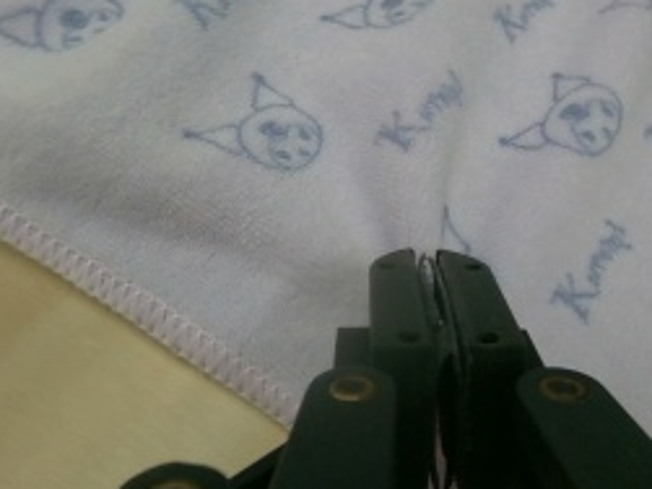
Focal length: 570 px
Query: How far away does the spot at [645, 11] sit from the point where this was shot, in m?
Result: 0.189m from the camera.
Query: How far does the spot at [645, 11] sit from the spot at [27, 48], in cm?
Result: 19.2cm
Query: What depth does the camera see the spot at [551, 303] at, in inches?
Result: The depth is 5.0in.
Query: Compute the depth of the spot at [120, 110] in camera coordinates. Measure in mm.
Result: It's roughly 133mm from the lens.
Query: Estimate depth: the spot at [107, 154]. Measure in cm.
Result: Around 12.5cm.
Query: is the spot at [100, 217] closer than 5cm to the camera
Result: no
